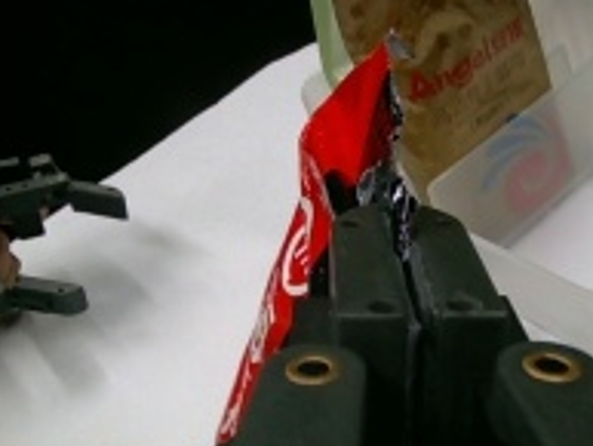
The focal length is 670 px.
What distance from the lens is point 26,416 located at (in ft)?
1.329

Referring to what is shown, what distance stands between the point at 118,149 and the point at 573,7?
1121 millimetres

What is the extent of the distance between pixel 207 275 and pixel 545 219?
0.710ft

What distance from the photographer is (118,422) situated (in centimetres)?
36.6

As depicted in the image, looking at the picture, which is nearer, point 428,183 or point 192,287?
point 428,183

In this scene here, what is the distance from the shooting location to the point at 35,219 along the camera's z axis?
473 mm

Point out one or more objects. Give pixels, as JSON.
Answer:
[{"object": "red pouch", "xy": [327, 192]}]

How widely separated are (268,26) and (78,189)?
107.6 centimetres

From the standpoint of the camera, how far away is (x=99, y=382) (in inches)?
15.79

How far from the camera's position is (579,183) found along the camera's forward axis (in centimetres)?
34.6

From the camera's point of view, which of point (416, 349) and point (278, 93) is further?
point (278, 93)

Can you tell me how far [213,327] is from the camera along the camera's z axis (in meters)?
0.396

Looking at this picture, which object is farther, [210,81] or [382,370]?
[210,81]

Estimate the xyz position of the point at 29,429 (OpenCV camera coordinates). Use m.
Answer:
(-0.153, 0.119, 0.396)

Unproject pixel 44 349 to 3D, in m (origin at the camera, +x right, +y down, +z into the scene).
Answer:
(-0.167, 0.084, 0.457)

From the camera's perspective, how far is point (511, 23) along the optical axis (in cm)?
29.1

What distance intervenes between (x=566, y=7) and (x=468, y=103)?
0.099m

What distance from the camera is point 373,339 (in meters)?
0.076
